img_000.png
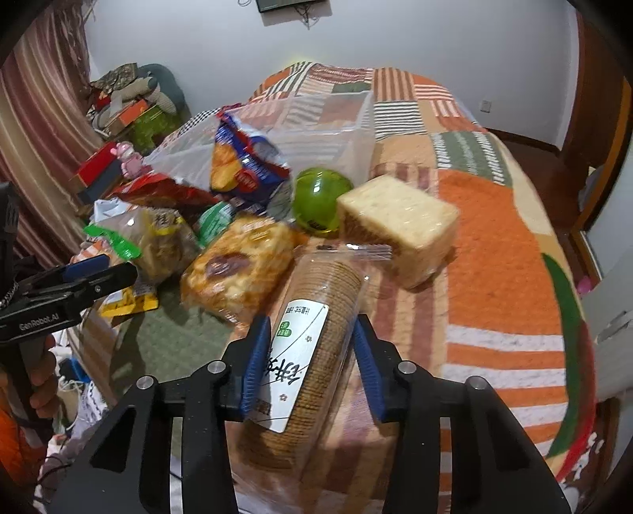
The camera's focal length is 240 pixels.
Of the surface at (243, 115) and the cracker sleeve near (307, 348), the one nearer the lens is the cracker sleeve near (307, 348).
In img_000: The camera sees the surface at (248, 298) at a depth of 0.14 m.
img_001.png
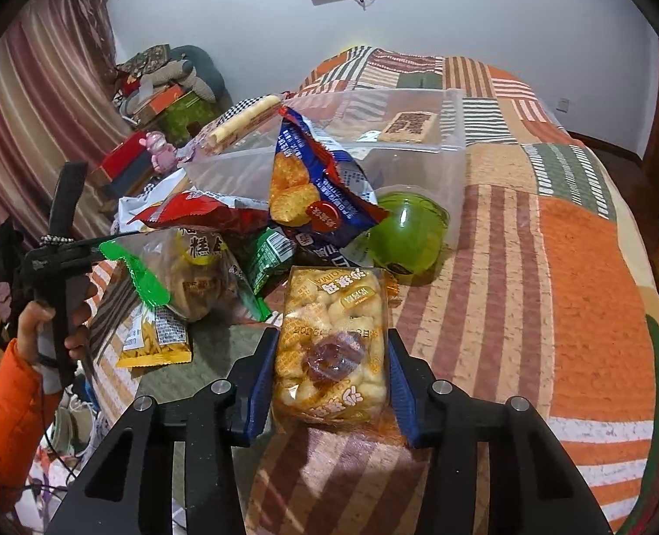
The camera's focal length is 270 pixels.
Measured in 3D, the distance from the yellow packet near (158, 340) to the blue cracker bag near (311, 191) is 0.13 m.
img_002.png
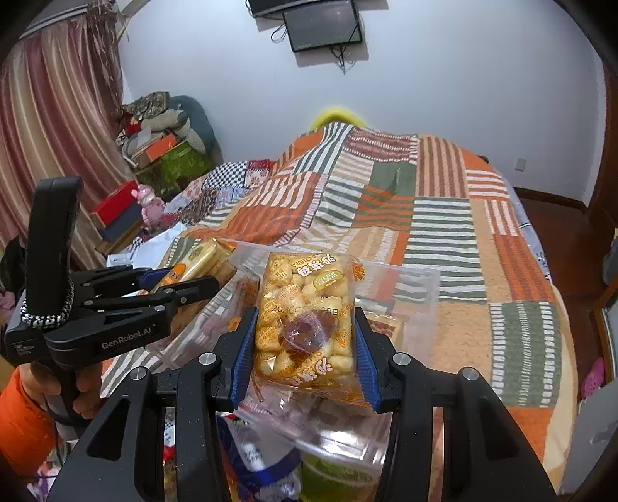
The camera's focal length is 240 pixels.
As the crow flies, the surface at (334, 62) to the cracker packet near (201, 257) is 1.39 m.
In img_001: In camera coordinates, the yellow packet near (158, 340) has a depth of 0.15 m.
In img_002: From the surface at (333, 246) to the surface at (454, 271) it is 0.20 m.
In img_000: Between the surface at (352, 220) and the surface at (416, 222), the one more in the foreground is the surface at (416, 222).
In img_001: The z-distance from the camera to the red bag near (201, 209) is 0.14 m.
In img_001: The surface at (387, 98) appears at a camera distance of 0.24 m.
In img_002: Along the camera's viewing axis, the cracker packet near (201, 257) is 0.18 m out.
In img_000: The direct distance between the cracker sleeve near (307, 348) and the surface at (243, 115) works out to 0.35 m.
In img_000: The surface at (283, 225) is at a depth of 0.16 m.
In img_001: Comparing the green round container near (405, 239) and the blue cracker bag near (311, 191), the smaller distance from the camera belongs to the blue cracker bag.
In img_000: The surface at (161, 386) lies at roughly 0.07 m from the camera.
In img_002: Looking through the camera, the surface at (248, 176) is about 0.96 m away.
